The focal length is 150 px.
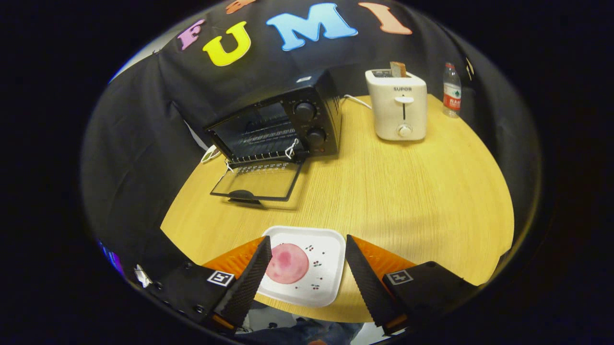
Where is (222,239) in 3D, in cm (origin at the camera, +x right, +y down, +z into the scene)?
(-21.2, 17.8, 29.3)

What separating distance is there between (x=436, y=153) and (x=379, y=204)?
0.657 ft

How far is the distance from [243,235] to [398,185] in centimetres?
33.2

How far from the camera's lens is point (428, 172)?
0.787 feet

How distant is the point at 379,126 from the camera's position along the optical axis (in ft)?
1.053

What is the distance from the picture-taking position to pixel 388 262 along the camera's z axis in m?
0.084

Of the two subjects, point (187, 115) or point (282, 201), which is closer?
point (282, 201)

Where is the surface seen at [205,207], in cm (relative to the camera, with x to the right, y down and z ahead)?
(-34.7, 12.0, 40.5)

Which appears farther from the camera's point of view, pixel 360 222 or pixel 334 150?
pixel 334 150

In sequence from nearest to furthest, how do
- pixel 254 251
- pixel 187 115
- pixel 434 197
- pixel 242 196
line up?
pixel 254 251 → pixel 434 197 → pixel 242 196 → pixel 187 115

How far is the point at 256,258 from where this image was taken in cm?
9.5

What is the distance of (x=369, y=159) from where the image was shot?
0.319 m

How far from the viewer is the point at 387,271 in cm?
7.2

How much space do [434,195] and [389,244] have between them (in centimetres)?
12.9

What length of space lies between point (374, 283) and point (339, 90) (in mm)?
757

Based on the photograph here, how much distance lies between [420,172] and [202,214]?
59.7 cm

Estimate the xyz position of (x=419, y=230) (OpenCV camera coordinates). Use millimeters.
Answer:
(168, 100, 182)

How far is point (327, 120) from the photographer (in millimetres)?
273

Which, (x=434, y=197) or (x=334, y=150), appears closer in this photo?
(x=434, y=197)

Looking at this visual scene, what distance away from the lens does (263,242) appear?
12.6 centimetres

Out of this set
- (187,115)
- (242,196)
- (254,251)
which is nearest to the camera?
(254,251)

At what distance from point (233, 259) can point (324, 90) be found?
13.40 inches

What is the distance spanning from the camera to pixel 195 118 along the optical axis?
797 millimetres
